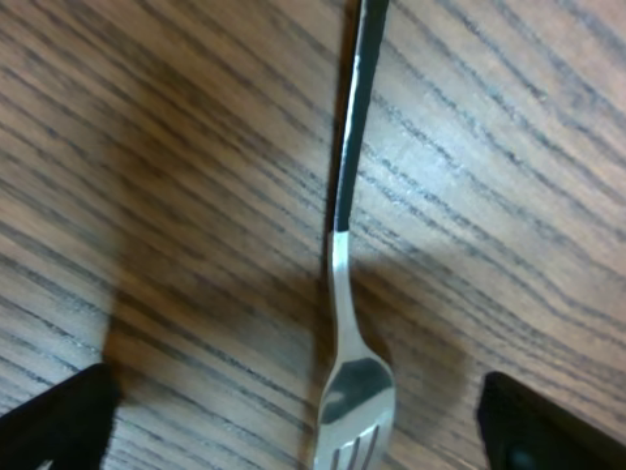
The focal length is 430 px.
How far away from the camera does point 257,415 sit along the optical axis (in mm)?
101

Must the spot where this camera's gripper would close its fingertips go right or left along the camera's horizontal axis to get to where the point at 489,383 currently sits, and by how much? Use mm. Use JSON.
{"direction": "right", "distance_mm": 42}

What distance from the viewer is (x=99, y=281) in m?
0.089

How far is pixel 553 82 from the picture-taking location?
3.51 inches

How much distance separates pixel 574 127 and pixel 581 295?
0.040m

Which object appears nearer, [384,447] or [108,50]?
[108,50]

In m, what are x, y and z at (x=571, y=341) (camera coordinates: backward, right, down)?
(-0.105, 0.063, 0.026)

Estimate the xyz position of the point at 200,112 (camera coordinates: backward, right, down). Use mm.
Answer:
(-83, -22, -24)

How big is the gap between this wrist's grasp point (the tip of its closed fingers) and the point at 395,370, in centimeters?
2.5

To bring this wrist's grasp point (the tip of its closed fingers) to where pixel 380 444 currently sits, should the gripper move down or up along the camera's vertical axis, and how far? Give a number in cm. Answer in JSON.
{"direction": "down", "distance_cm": 1.8}

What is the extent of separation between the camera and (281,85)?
0.273ft

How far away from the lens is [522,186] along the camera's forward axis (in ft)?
0.308

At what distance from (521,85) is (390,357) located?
66mm

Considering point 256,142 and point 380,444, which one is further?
point 380,444

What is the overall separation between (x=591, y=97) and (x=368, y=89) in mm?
48

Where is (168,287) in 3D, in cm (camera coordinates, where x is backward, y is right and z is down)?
(-9.1, -3.1, 1.1)

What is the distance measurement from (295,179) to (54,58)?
51 mm

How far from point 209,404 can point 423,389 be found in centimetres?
5.2

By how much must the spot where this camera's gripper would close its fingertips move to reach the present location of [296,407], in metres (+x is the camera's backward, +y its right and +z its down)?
(-0.007, 0.000, 0.008)

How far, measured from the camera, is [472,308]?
3.94 inches

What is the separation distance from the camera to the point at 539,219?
96mm

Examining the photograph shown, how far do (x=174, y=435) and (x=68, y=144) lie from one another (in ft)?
0.230

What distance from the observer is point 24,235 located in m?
0.085

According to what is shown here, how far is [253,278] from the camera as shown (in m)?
0.092

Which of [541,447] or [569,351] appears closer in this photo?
[541,447]
